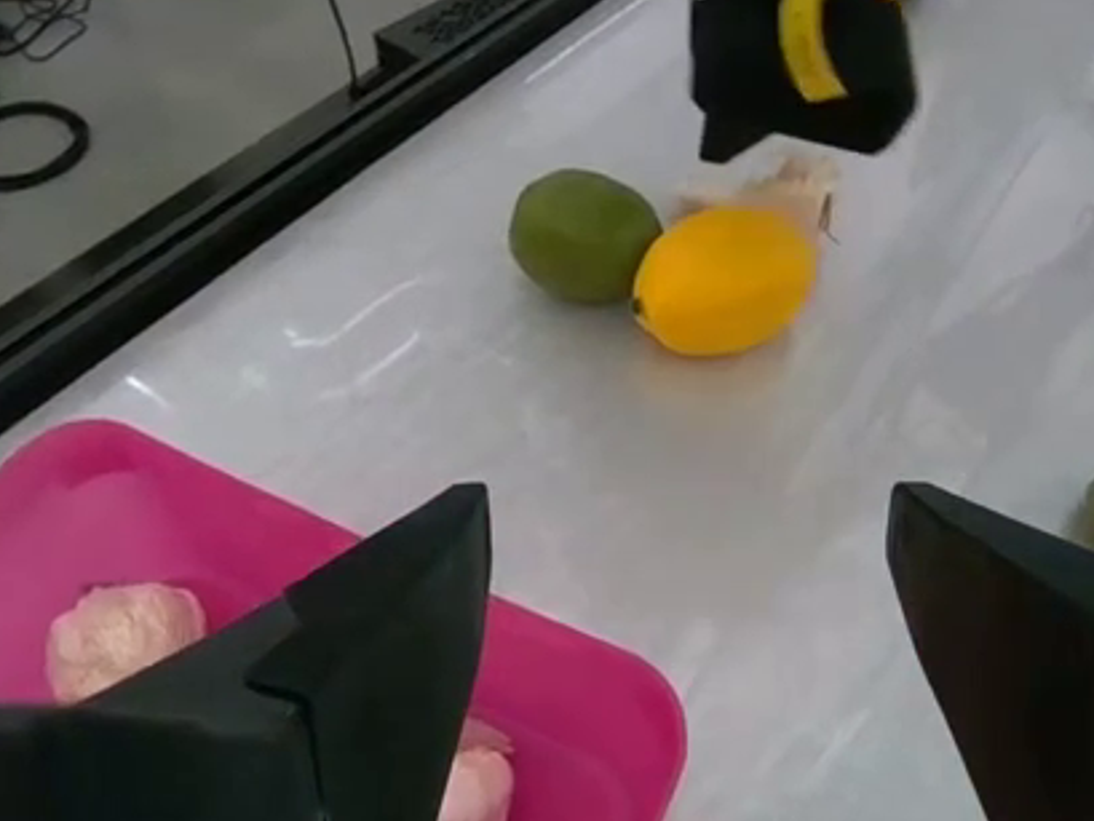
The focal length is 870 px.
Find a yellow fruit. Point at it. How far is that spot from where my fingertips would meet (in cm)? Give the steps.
Where the fingertips would meet: pixel (689, 537), depth ≈ 11.0 cm
Yellow fruit: pixel (728, 266), depth ≈ 30.7 cm
Forward = object depth - fingertip depth = 30.7 - 11.0 = 19.7 cm
Right of the fingertips ≈ 3.2 cm
Down from the fingertips ≈ -6.1 cm
Distance = √(forward² + right² + down²) = √(19.7² + 3.2² + (-6.1)²) = 20.9 cm
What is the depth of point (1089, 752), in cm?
6.8
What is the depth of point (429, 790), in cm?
8.4
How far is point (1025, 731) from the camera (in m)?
0.077
